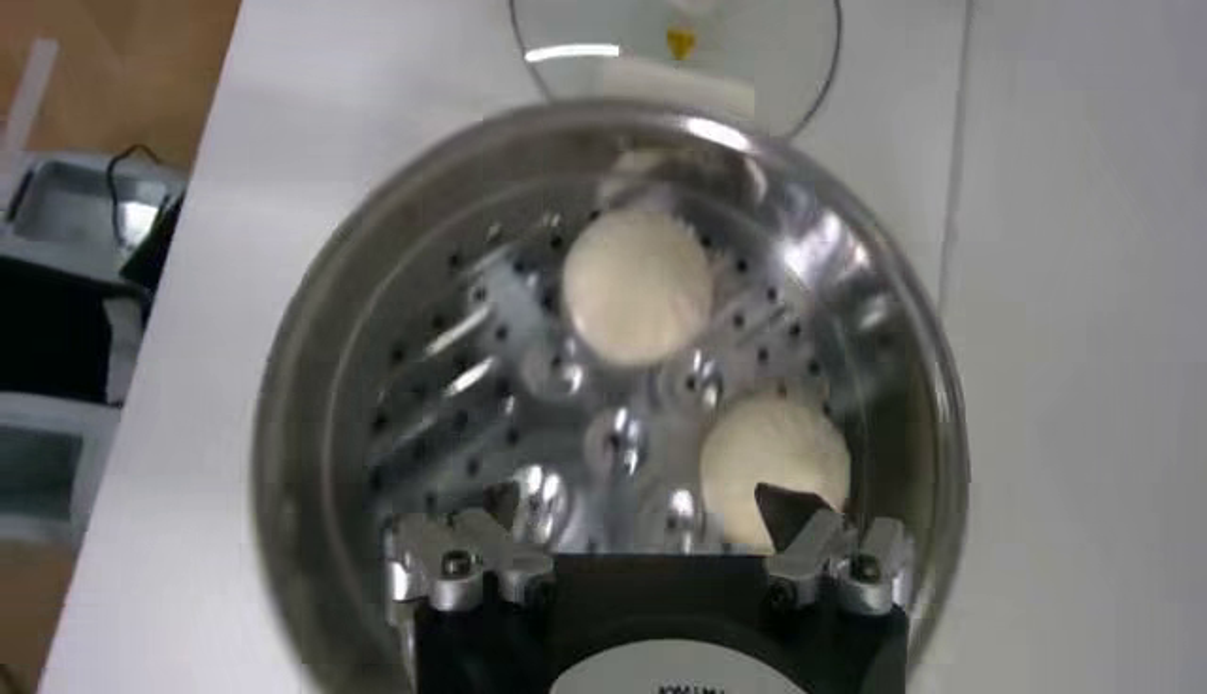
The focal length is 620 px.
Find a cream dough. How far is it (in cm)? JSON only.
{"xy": [638, 278], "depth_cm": 29.6}
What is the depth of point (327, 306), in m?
0.259
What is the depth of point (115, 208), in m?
0.963
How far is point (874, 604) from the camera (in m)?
0.146
